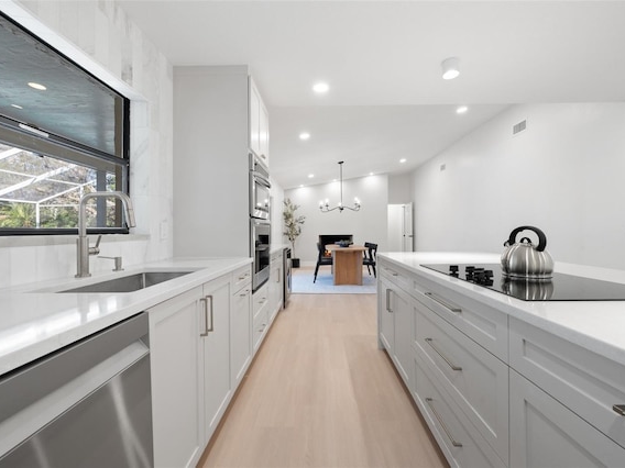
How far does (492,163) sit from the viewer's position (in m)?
4.56

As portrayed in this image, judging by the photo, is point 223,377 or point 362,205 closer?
point 223,377

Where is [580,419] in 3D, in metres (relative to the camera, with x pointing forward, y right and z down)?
(0.61, 0.59, 0.41)

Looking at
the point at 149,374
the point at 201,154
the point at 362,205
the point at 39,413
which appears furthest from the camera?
the point at 362,205

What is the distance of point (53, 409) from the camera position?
58 cm

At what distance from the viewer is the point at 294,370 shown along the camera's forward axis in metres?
2.34

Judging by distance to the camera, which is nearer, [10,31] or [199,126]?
[10,31]

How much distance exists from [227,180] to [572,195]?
12.2ft

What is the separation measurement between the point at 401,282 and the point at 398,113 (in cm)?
322

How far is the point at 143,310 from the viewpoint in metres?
0.89

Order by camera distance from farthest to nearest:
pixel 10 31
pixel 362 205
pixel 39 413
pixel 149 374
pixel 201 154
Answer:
pixel 362 205 → pixel 201 154 → pixel 10 31 → pixel 149 374 → pixel 39 413

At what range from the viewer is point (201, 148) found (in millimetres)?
2446

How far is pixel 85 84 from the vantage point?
171cm

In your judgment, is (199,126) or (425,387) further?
(199,126)

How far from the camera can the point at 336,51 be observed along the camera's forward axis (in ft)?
7.15

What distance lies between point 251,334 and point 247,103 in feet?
6.21

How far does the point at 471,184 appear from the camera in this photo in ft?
17.1

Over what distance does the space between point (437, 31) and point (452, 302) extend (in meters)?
1.84

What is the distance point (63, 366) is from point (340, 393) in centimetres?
179

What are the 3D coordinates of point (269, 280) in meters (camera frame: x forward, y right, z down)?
(3.11, -0.46, 0.50)

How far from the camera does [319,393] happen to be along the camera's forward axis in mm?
2005

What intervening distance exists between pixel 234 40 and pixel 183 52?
1.53ft

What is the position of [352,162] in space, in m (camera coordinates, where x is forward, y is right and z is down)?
(7.19, 1.03, -1.81)
